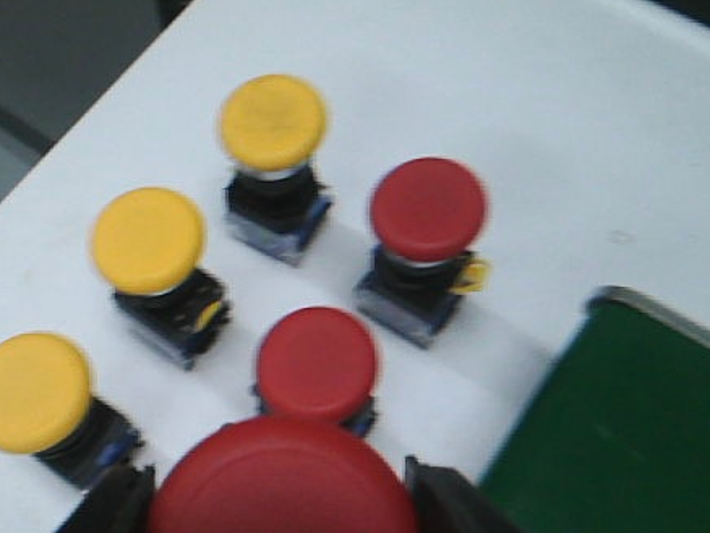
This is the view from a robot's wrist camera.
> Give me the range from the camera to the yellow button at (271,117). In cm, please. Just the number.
27.3
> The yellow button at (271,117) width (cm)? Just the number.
3.6
